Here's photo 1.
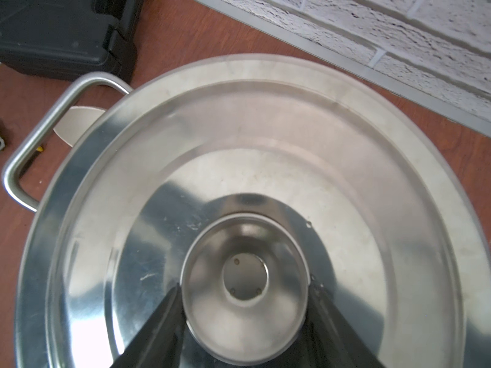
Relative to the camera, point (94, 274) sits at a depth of 115 millimeters.
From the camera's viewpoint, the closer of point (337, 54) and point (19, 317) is point (19, 317).
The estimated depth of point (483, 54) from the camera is 250 millimeters.
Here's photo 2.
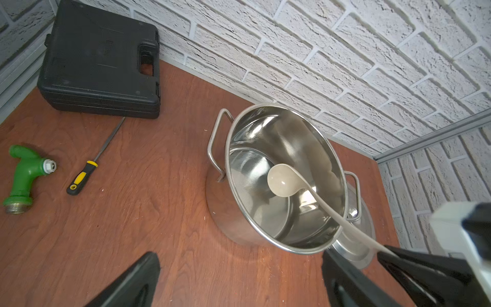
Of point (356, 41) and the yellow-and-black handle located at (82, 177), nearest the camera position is the yellow-and-black handle located at (82, 177).
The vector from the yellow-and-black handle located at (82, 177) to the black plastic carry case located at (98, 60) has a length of 215 millimeters.
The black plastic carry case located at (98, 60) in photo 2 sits 340 millimeters from the camera.
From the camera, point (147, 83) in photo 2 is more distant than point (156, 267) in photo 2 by 276 millimeters.
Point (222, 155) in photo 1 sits 120 millimeters from the camera.
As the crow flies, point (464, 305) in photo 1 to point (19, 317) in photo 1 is 223 millimeters.
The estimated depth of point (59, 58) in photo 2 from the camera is 312 millimeters.
